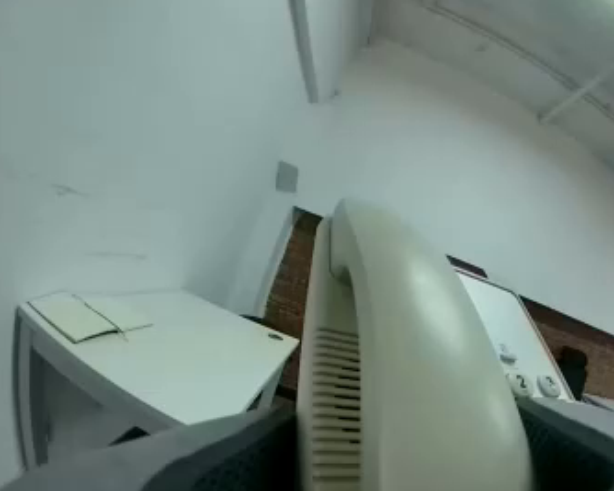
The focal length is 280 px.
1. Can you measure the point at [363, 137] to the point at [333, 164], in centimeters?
32.3 centimeters
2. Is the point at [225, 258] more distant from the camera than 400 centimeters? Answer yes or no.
no
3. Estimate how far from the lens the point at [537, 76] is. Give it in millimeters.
1565 millimeters
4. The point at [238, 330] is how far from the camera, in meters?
1.157 meters
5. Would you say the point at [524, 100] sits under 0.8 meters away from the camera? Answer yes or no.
no
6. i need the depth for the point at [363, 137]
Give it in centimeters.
210.2 centimeters
